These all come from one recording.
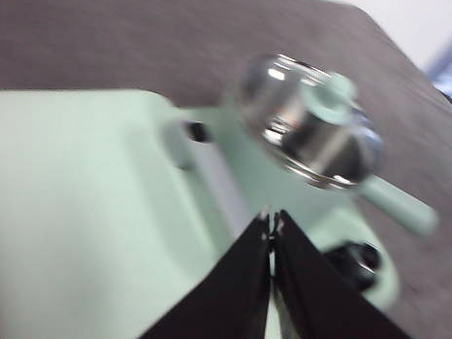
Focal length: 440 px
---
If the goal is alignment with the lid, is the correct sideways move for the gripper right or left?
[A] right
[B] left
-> A
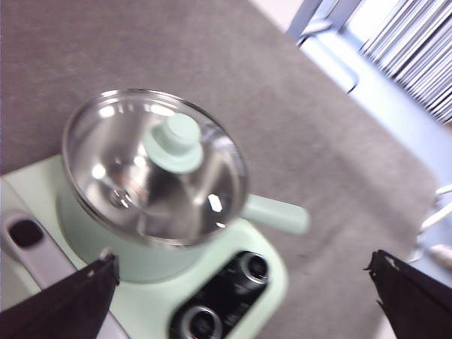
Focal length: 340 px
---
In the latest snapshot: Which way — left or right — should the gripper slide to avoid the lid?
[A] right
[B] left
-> A
